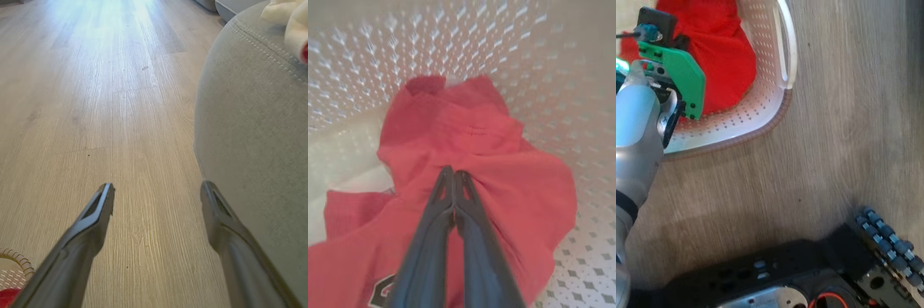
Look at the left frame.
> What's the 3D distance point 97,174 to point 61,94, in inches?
Looks like 19.3 inches.
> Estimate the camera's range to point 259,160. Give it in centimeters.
The depth is 18.8 centimeters.
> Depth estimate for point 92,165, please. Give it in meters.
Its depth is about 0.591 meters.
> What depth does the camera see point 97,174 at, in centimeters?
Roughly 56.6 centimeters.
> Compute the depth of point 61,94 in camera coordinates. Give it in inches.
I'd estimate 34.8 inches.
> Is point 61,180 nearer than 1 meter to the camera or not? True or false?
true
